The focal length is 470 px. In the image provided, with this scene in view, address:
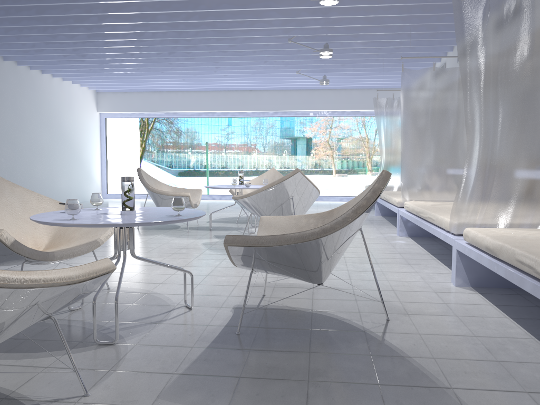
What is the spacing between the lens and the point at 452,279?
3127 mm

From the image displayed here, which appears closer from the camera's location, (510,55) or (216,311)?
(216,311)

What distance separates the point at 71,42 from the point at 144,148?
591 cm

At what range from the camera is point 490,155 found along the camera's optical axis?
3.01m

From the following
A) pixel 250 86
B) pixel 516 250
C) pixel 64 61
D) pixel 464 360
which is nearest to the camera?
pixel 464 360

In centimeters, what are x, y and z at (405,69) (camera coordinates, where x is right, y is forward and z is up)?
(149, 514, 146)

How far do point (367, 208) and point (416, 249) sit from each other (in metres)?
2.51

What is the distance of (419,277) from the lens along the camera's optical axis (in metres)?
3.29

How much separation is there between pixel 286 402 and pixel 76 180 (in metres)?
9.36

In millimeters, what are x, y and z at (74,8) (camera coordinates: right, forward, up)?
(-2174, 5203, 2162)

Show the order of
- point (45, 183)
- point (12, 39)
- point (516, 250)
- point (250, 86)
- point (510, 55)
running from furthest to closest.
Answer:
1. point (250, 86)
2. point (45, 183)
3. point (12, 39)
4. point (510, 55)
5. point (516, 250)

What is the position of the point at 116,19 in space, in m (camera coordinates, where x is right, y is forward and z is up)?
(-1.81, 5.52, 2.16)

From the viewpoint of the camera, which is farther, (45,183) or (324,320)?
(45,183)

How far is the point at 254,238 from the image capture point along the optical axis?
2009 millimetres

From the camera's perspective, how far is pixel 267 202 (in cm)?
461

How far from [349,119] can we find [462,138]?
688cm

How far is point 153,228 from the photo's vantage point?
5.80 meters

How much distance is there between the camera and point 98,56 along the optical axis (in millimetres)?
7370

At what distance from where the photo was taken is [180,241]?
4795mm

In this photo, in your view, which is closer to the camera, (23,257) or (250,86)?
(23,257)

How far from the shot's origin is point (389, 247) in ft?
14.8

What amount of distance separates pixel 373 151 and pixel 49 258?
10.3 metres

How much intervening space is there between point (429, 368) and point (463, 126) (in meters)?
3.94
